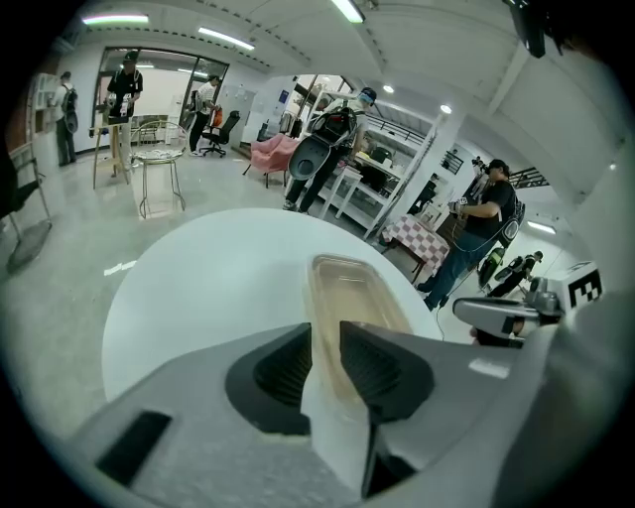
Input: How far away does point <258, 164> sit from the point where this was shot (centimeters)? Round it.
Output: 203cm.
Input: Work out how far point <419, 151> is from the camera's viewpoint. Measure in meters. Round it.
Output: 1.47m.
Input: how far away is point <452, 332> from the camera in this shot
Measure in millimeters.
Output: 1320mm.
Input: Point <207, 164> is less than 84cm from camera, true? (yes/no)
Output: No.
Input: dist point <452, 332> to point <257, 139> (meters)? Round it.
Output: 6.16m.
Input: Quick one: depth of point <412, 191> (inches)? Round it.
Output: 83in.
